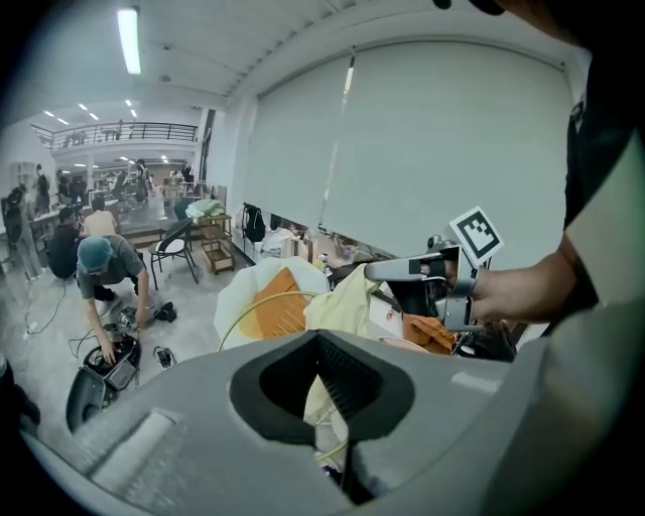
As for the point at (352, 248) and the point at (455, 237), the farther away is the point at (352, 248).
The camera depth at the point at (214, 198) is 282 centimeters.
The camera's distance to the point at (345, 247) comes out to 173 centimeters.
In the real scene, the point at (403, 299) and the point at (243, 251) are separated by 221 centimeters, point to point.
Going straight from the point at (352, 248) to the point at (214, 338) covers 154 centimeters.
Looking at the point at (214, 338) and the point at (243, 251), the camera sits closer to the point at (214, 338).
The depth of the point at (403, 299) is 21 centimeters.
